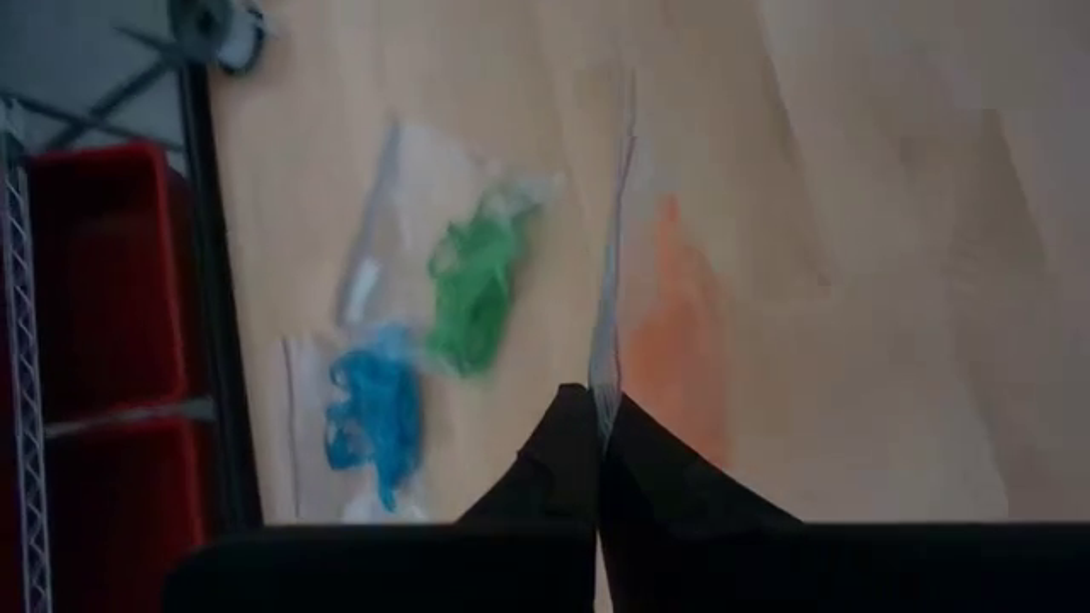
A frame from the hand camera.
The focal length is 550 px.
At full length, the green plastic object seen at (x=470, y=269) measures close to 12.9 cm.
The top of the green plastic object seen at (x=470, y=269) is 2.3 cm above the table.
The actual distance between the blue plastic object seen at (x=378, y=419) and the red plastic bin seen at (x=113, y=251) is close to 116.5 cm.
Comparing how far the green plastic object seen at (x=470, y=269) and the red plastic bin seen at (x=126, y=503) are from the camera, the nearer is the green plastic object.
